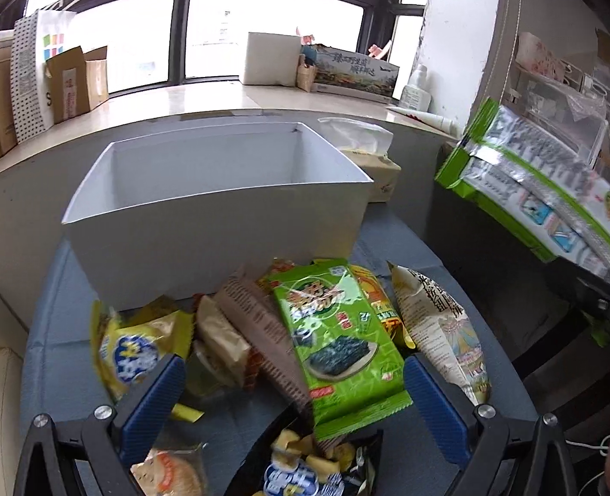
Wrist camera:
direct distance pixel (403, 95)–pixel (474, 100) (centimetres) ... 24
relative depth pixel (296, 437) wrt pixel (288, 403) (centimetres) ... -4
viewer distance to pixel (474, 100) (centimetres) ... 53
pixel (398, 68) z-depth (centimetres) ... 71
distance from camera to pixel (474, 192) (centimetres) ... 14
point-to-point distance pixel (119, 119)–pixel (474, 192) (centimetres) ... 54
